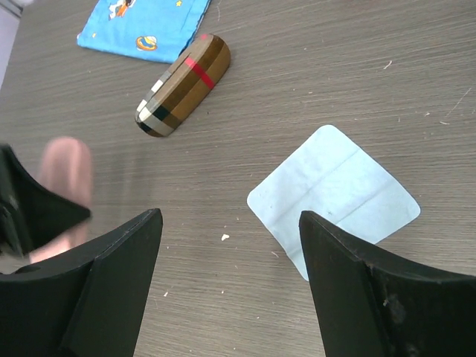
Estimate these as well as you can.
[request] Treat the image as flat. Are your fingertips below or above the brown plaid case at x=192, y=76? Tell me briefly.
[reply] In the image, the fingertips are below the brown plaid case at x=192, y=76.
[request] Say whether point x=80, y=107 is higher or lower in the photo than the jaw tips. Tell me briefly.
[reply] In the photo, point x=80, y=107 appears higher than the jaw tips.
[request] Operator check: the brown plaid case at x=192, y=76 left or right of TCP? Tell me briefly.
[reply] Left, no doubt.
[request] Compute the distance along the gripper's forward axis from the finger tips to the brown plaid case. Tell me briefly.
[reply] Roughly 10.2 inches.
